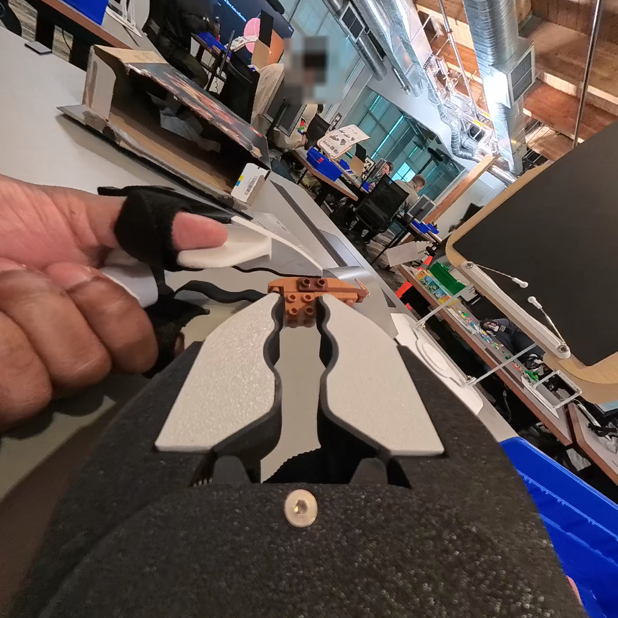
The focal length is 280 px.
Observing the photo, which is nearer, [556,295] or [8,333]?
[8,333]

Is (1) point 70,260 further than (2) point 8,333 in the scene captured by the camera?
Yes

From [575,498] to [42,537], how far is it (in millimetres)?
384

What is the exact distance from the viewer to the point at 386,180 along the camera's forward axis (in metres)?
3.709

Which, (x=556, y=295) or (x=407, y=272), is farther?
(x=407, y=272)

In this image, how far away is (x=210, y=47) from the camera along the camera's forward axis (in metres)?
3.309

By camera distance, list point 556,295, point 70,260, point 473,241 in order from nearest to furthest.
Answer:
point 70,260 → point 556,295 → point 473,241

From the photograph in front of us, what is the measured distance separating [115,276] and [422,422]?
0.451 ft

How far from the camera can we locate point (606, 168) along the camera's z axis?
0.479 m

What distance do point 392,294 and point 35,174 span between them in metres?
0.642

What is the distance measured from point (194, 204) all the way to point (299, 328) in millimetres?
210

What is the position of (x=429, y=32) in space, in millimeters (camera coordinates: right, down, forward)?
(2110, -4823, 5028)

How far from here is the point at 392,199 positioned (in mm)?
3744

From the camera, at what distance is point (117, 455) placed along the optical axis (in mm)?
59

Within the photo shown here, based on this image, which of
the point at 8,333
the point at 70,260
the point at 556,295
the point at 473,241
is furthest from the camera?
the point at 473,241

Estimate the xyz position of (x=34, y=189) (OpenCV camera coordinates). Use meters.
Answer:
(-0.104, -0.045, 0.104)

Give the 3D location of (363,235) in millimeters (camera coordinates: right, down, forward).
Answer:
(933, -1250, 4818)

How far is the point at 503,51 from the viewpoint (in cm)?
316.4

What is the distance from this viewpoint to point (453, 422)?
0.070 metres

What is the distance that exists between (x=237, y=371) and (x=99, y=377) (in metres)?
0.065

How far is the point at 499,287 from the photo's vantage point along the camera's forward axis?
0.498 metres

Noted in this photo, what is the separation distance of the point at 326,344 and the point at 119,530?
0.235 feet

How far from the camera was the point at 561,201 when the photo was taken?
0.489 metres
